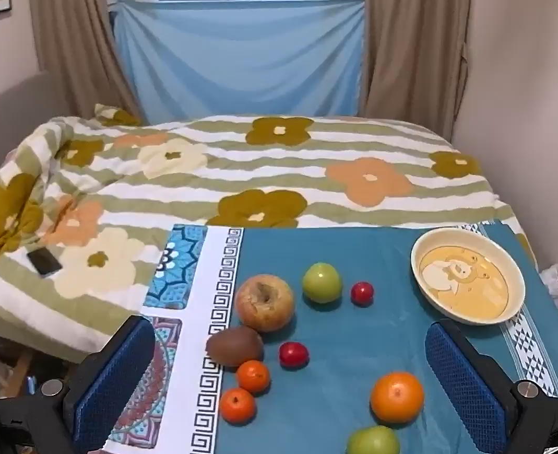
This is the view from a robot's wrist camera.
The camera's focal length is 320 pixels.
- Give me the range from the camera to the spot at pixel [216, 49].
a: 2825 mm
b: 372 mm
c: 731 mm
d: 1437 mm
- d
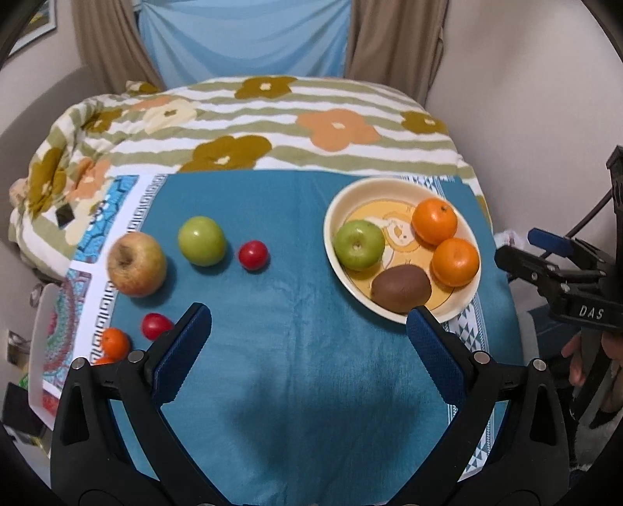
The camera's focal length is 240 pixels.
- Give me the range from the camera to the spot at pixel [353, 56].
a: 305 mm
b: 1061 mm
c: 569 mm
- b
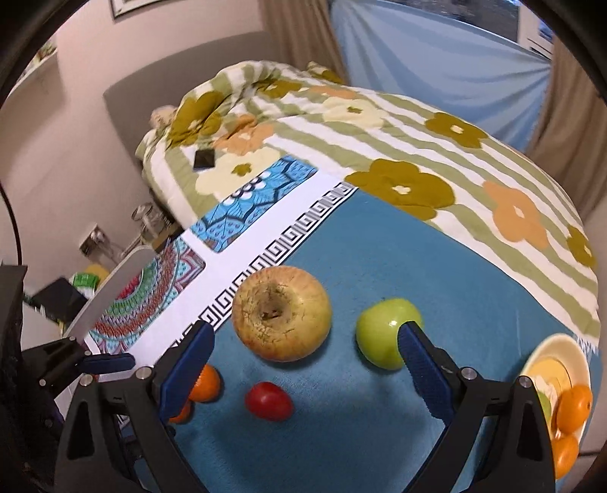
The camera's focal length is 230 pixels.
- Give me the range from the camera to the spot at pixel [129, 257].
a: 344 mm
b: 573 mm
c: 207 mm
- c
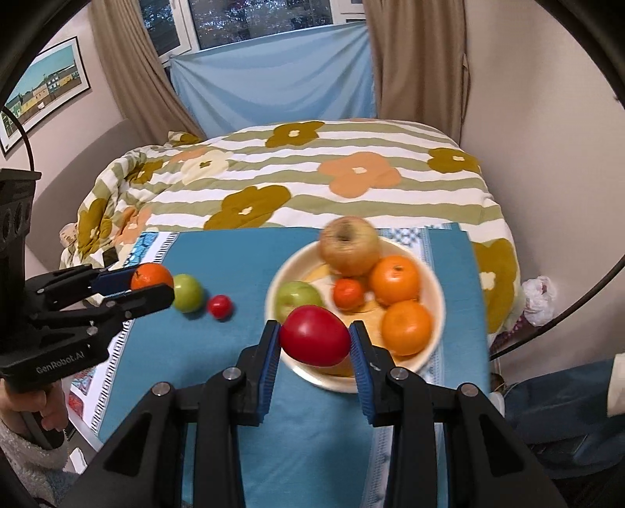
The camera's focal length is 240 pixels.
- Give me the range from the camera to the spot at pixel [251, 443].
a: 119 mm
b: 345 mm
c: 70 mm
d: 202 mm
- d
